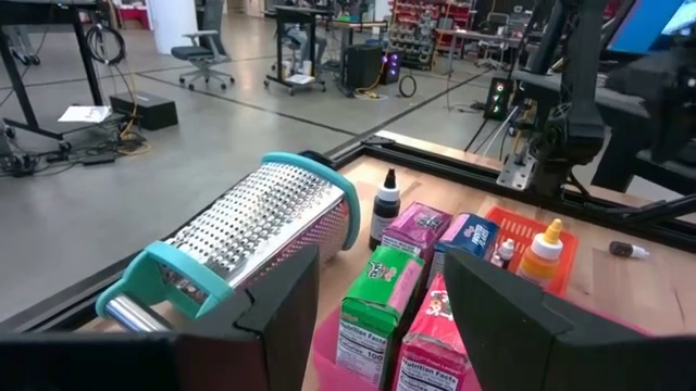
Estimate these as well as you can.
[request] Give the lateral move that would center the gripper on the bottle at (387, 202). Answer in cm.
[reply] 3 to the right
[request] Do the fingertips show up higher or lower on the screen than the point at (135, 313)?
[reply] higher
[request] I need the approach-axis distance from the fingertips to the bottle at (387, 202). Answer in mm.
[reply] 319
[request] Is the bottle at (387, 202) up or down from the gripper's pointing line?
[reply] down
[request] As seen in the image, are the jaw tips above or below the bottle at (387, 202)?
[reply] below
